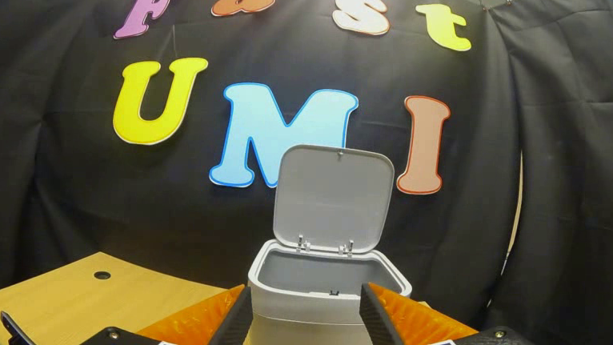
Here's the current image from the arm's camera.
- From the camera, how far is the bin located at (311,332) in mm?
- 246 mm from the camera.
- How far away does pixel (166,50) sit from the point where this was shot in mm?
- 626 mm, roughly.
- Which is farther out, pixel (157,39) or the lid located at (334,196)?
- Pixel (157,39), I'd say.
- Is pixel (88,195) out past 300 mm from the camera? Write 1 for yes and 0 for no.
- 1
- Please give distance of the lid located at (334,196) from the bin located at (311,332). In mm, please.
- Straight line: 254 mm.
